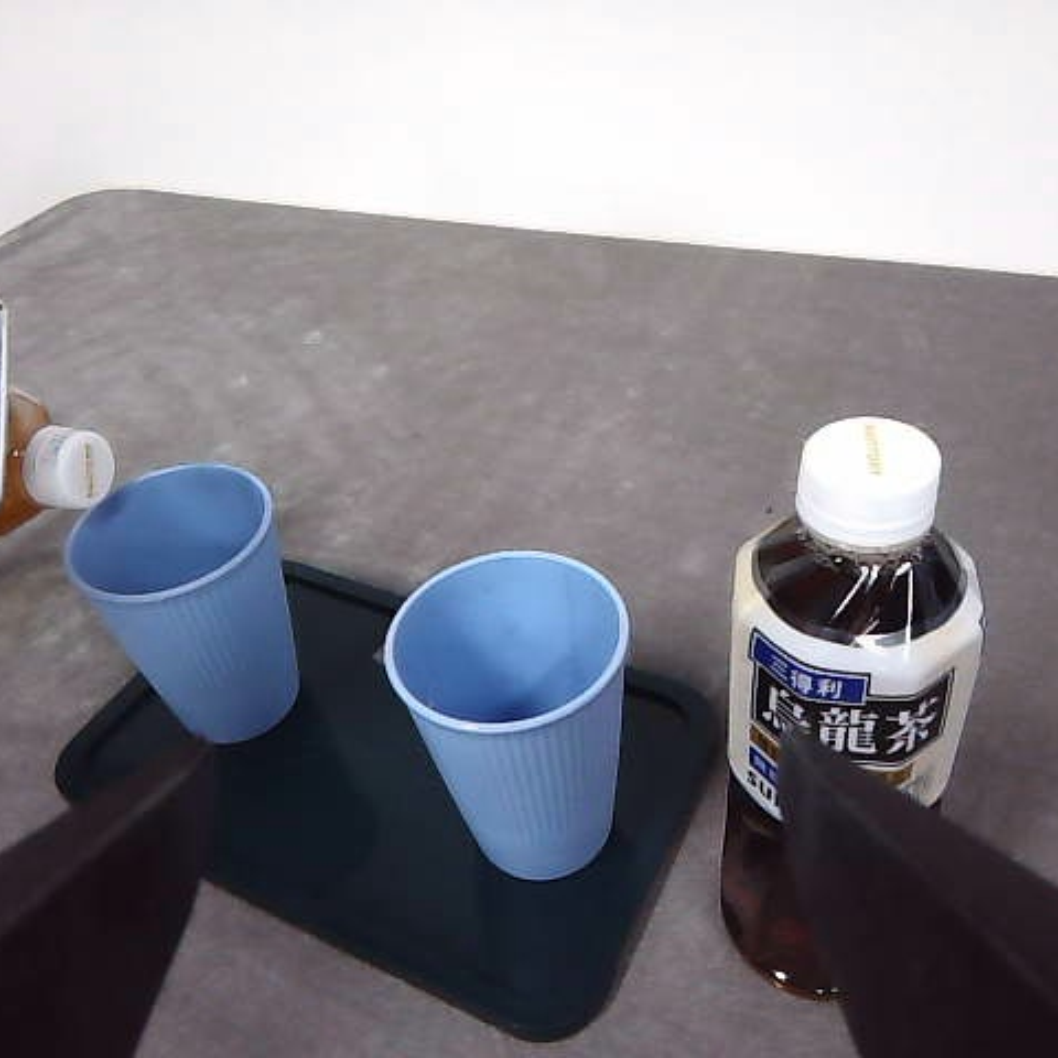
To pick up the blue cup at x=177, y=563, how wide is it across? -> I'd put it at 7.3 cm.
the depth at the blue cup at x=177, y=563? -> The camera is 44.3 cm from the blue cup at x=177, y=563.
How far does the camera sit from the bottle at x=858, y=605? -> 23.8 cm from the camera.
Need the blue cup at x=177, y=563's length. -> Best guess, 11.8 cm.
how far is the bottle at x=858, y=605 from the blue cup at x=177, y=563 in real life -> Just about 30.7 cm.
